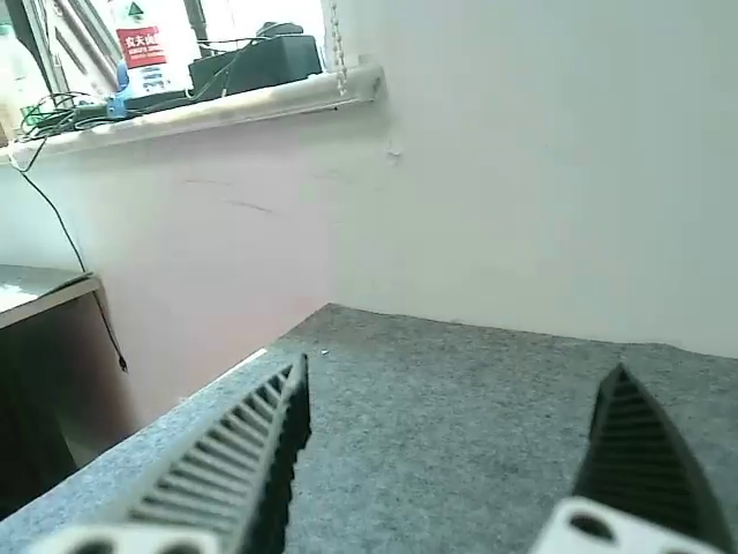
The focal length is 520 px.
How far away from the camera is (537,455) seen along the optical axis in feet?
1.168

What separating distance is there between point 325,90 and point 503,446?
390 mm

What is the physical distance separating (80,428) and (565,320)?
3.464ft

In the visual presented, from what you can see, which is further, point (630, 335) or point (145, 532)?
point (630, 335)

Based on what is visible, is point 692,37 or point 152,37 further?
point 152,37

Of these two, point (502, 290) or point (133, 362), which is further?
point (133, 362)

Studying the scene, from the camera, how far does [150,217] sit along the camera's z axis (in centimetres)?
81.4

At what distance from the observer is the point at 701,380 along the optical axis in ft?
1.328

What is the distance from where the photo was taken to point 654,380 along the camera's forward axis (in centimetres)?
41.4

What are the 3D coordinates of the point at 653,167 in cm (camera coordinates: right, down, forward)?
(23.0, -8.8, 41.8)

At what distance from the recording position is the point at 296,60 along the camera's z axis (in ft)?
2.183

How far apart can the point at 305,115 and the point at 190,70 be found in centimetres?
25.4

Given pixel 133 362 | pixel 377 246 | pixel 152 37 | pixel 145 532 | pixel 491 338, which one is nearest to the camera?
pixel 145 532

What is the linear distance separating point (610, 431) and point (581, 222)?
1.343ft

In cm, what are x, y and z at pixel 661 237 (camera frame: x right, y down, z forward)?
(24.4, -3.4, 43.2)

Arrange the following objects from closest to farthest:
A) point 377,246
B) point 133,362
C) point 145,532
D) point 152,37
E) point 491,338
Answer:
point 145,532, point 491,338, point 377,246, point 152,37, point 133,362

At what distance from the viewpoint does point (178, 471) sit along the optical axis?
0.086 metres

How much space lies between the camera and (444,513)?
1.059 ft

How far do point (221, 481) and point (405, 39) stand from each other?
1.619ft

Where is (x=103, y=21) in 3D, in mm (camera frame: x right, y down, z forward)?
(-530, -518, 1050)

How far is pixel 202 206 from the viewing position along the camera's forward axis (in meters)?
0.739

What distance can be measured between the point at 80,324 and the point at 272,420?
1077mm

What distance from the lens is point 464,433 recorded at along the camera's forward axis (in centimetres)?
39.0
